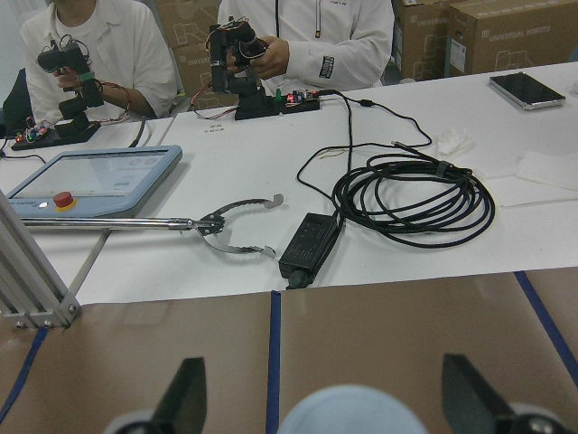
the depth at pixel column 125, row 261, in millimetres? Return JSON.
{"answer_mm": 619}
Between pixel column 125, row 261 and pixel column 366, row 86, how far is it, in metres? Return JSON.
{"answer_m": 0.854}
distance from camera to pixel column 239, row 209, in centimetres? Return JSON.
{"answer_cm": 68.2}
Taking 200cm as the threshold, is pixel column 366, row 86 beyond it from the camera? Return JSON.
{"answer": false}
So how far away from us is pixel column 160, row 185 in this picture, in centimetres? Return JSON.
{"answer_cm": 77.5}
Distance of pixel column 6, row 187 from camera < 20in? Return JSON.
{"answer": false}
